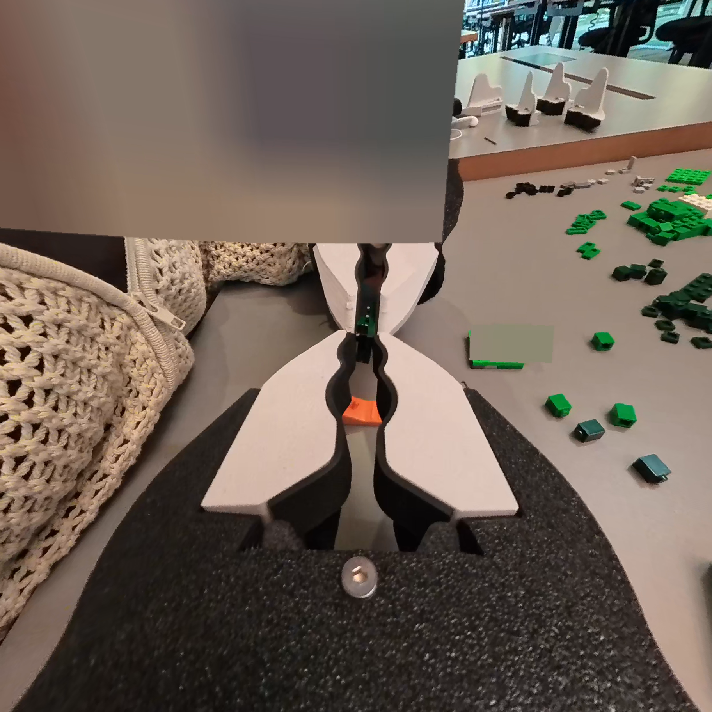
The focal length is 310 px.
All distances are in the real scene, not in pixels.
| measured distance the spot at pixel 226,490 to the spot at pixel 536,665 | 2.3 in |
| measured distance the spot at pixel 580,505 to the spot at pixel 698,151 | 22.9 in |
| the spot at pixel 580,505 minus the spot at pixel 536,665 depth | 0.9 in |
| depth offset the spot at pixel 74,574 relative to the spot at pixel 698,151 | -8.9 in |
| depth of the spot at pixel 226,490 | 2.6 in |
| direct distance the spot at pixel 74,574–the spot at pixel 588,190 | 21.8 in |
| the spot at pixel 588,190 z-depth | 14.3 in |
